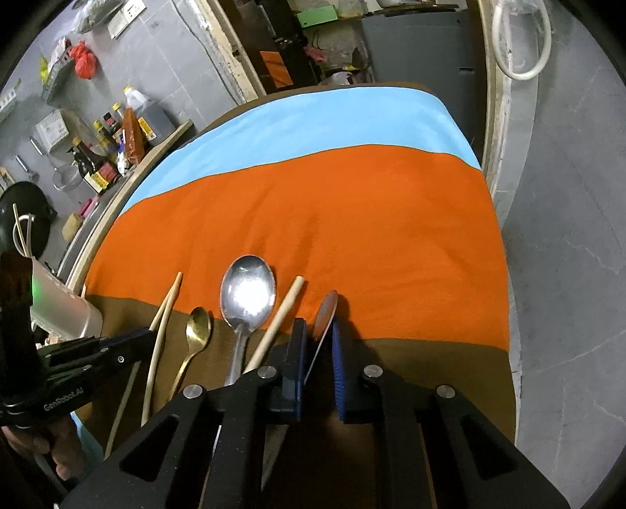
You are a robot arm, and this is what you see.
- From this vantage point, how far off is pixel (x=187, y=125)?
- Close to 60.7cm.
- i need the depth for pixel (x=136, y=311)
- Close to 17.2cm.
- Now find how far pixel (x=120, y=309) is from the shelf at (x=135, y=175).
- roughly 50.7cm
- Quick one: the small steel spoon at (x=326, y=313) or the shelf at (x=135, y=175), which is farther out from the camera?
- The shelf sits farther back.
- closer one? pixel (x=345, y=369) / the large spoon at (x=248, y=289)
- Pixel (x=345, y=369), I think.
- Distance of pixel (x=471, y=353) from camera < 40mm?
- no
